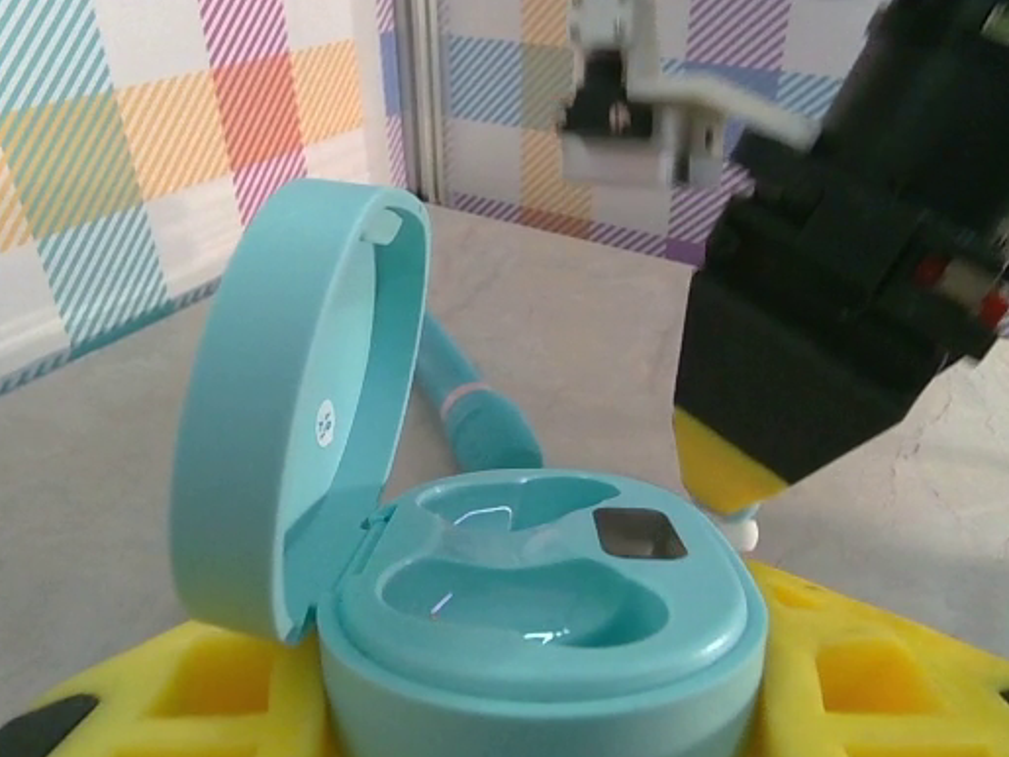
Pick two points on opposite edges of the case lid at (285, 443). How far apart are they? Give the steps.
True size ≈ 3.5 cm
Endpoints: (239, 631), (350, 186)
Size in pixels = √((350 - 239)² + (631 - 186)²) = 459 px
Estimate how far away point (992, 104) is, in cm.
16.2
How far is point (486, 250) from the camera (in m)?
0.73
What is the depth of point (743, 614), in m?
0.06
